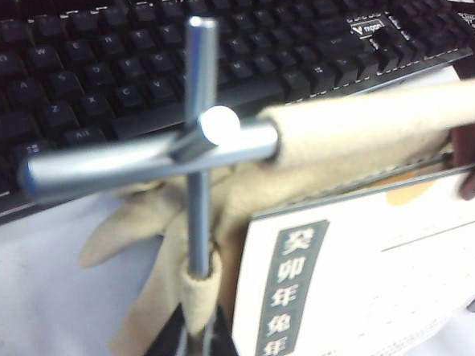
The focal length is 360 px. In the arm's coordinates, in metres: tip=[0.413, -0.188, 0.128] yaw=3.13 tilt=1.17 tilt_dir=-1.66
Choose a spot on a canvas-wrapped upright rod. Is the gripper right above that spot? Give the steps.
Canvas-wrapped upright rod: pixel (199, 236)
Going straight down, the gripper lands at: (198, 310)
Offset right in the image ≈ -0.005 m
Offset up in the image ≈ 0.006 m
Image right, in the arm's axes = (cos(yaw), sin(yaw)) = (cos(3.13), sin(3.13)) = (-1.000, 0.012)
Image up, in the arm's axes = (-sin(yaw), cos(yaw)) = (-0.012, -1.000)
Move = offset right × image right + offset up × image up = -0.005 × (-1.000, 0.012) + 0.006 × (-0.012, -1.000) = (0.005, -0.006) m
Goal = tip + move = (0.413, -0.188) + (0.005, -0.006) = (0.418, -0.194) m
Distance to move = √(0.005² + (-0.006)²) = 0.008 m
Lined up (within 0.02 m)? 0.008 < 0.02, so yes
